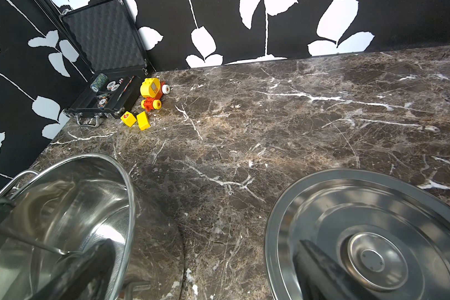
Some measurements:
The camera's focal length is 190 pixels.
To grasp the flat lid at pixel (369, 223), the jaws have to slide right.
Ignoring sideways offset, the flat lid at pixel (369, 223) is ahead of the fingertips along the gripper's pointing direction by 12.3 centimetres.
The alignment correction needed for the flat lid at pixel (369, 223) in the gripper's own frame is 23.2 centimetres to the right and 12.2 centimetres down.
